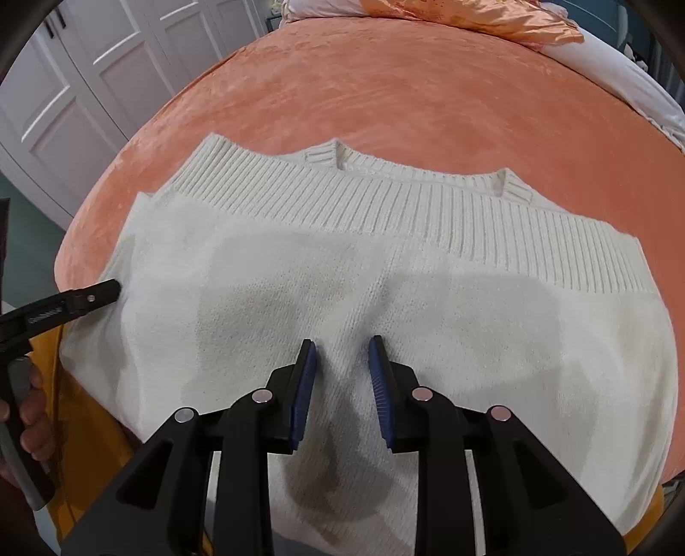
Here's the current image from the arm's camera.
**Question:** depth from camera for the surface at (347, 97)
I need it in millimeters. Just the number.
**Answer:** 276

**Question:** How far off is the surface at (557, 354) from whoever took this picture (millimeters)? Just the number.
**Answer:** 111

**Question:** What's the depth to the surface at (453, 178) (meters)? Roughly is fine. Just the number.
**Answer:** 0.18

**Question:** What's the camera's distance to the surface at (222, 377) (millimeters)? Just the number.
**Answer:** 125

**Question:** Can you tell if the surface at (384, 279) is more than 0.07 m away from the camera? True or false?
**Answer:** true

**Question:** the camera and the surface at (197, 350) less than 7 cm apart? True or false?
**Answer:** false

